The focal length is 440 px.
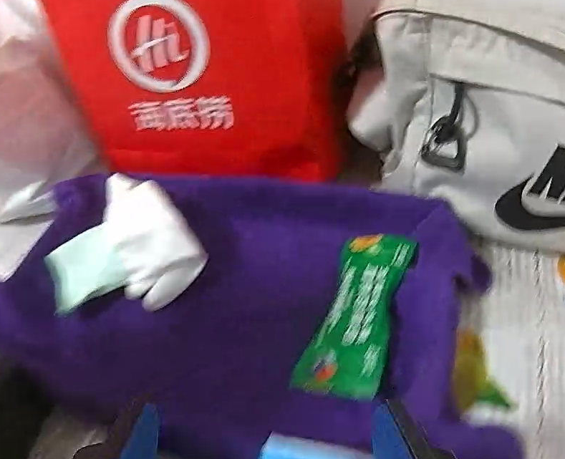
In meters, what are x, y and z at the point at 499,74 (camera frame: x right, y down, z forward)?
(0.142, -0.107, 0.255)

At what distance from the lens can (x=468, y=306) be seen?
0.933ft

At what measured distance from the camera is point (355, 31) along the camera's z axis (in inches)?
14.78

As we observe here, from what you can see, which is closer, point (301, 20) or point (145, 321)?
point (301, 20)

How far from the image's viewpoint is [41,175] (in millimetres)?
396

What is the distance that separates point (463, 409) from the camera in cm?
23.0

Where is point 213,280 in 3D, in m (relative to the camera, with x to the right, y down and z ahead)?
(-0.051, 0.037, 0.324)

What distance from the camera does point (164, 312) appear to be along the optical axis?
0.307 metres

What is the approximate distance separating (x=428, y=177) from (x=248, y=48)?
158 millimetres

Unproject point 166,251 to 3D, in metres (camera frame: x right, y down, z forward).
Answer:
(-0.082, 0.015, 0.304)

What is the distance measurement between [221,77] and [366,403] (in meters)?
0.246

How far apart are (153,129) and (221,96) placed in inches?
3.15

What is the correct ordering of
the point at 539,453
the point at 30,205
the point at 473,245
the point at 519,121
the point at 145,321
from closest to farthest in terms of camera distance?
the point at 539,453 < the point at 519,121 < the point at 145,321 < the point at 473,245 < the point at 30,205

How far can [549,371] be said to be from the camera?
0.777 feet

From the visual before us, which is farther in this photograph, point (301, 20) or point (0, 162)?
point (0, 162)

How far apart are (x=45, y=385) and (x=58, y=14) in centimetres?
29.7

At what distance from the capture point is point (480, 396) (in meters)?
0.235

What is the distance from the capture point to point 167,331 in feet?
0.966

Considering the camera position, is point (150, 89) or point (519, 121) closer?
point (519, 121)

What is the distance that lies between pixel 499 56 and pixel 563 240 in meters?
0.141

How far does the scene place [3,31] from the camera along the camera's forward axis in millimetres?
343

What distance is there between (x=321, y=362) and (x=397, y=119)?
18.7 centimetres

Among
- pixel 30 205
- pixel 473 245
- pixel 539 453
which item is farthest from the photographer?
pixel 30 205
